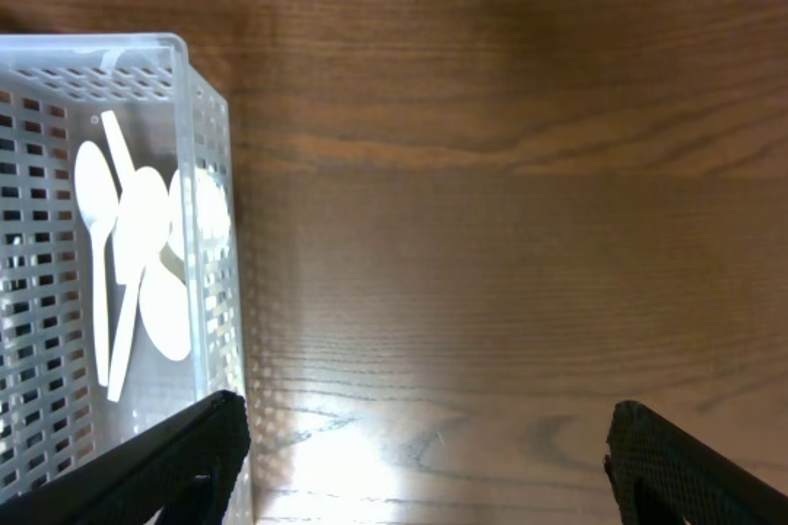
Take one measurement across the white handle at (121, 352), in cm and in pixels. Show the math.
True size ≈ 9.1 cm
Endpoints: (113, 400), (134, 276)
Size in pixels = sqrt((134 - 113)^2 + (400 - 276)^2) = 126 px
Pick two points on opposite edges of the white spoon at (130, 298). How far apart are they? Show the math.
True size ≈ 16.7 cm
Endpoints: (113, 400), (152, 167)
Size in pixels = sqrt((152 - 113)^2 + (400 - 167)^2) = 236 px
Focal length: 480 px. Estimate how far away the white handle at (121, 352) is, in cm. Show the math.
Distance = focal length * true size / size in pixels = 480 * 9.1 / 126 = 34.7 cm
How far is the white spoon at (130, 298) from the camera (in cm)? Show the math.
Distance = focal length * true size / size in pixels = 480 * 16.7 / 236 = 34.0 cm
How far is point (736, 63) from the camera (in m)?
0.34
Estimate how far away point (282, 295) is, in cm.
34.0
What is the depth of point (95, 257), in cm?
32.0
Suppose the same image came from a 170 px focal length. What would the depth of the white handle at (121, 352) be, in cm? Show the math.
Distance = focal length * true size / size in pixels = 170 * 9.1 / 126 = 12.3 cm
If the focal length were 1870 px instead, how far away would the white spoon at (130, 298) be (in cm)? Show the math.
Distance = focal length * true size / size in pixels = 1870 * 16.7 / 236 = 132.3 cm
